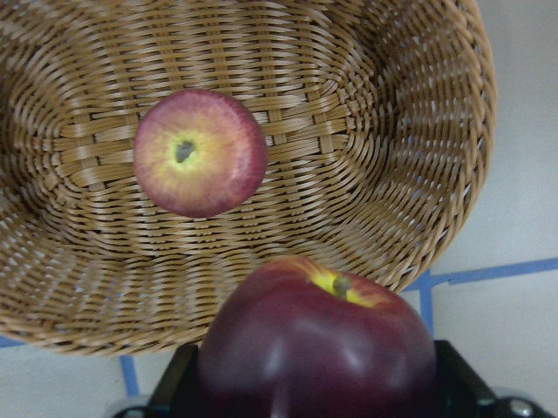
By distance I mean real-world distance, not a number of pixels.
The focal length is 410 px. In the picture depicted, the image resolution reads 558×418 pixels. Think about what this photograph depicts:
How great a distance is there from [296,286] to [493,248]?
0.251 meters

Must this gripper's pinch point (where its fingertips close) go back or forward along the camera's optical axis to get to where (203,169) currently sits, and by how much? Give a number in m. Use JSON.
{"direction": "forward", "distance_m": 0.058}

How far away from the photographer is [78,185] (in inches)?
11.12

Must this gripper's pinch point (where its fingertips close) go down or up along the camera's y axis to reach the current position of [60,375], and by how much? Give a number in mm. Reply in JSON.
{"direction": "down", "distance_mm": 71}

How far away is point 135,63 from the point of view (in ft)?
0.887

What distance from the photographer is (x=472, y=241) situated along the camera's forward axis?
32.4 centimetres

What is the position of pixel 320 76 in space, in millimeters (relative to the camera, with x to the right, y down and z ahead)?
(28, -93, 282)

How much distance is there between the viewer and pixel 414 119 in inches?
11.22

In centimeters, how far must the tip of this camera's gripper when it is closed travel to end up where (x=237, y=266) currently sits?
14.0

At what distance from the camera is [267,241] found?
0.993ft

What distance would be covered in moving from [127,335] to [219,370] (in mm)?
142

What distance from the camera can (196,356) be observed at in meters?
0.144

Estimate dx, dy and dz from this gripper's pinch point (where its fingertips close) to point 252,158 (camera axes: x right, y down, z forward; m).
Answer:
(-0.027, -0.085, 0.064)

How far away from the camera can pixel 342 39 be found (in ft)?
0.929

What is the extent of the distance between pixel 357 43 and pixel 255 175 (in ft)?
0.429

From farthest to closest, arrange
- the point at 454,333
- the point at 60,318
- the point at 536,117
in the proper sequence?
1. the point at 454,333
2. the point at 536,117
3. the point at 60,318

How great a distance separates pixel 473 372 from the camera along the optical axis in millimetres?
123

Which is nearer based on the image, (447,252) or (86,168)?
(86,168)

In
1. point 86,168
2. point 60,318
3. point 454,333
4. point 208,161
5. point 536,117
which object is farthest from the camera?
point 454,333

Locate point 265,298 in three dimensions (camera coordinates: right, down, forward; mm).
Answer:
(-5, 30, 134)

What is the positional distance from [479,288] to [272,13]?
0.266 meters

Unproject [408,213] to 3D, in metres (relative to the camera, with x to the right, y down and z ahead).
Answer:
(0.087, 0.003, 0.276)

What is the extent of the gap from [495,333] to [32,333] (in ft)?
1.126

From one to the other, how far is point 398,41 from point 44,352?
0.342m

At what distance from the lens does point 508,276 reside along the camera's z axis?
33.2 cm

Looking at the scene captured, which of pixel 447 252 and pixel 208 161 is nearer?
pixel 208 161
